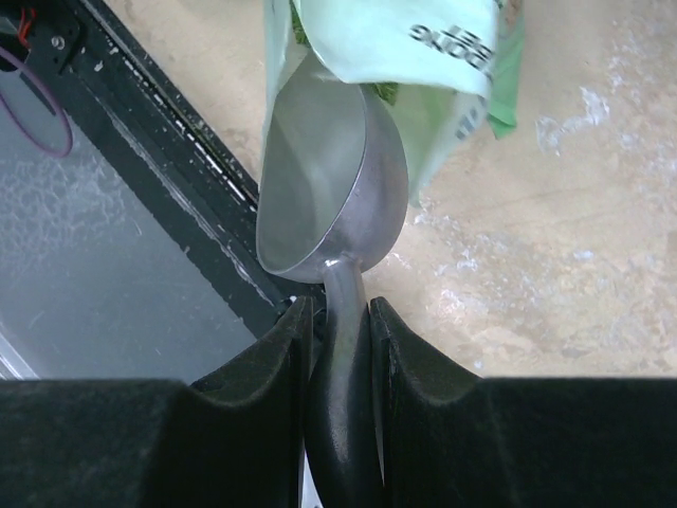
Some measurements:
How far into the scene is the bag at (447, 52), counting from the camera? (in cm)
16.0

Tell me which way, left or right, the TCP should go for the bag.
right

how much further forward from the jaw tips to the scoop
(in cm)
2.9

